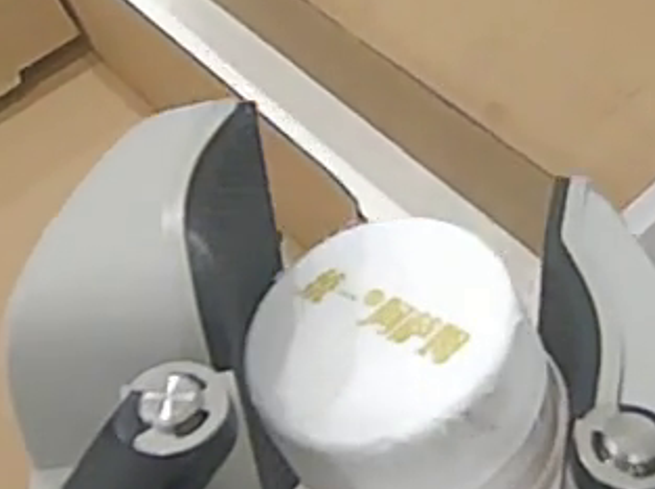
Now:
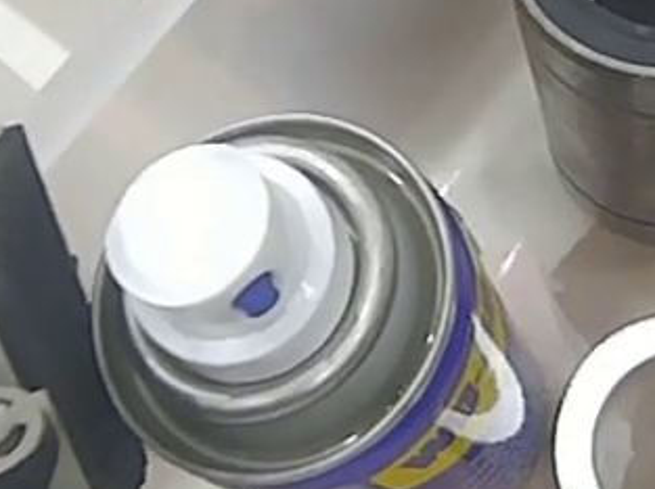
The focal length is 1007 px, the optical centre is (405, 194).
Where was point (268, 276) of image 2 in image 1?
out of view
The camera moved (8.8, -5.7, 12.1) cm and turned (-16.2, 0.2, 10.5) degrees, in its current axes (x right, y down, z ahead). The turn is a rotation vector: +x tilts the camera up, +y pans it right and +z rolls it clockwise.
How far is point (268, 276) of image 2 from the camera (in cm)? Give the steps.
Same point in image 1: out of view, so can't triangulate
Depth ≈ 9.5 cm
